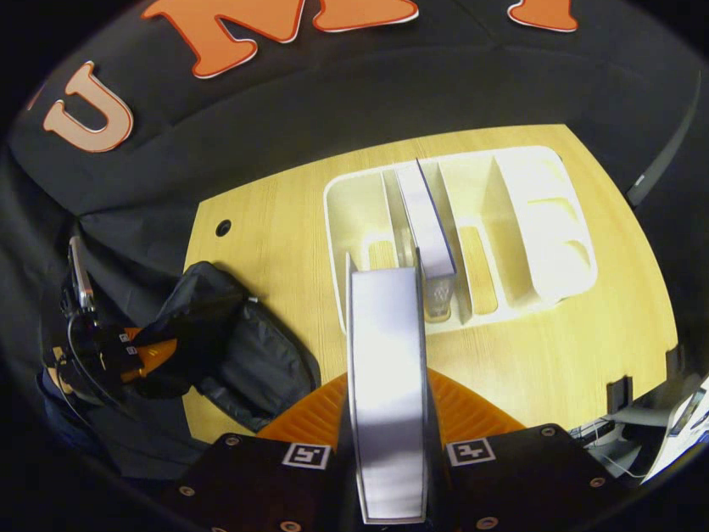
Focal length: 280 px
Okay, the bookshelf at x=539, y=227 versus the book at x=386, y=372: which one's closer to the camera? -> The book.
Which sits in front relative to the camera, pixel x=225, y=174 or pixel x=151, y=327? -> Pixel x=151, y=327.
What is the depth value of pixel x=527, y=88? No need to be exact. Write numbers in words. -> Fourteen inches.
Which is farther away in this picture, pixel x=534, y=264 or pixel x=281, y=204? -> Pixel x=281, y=204.
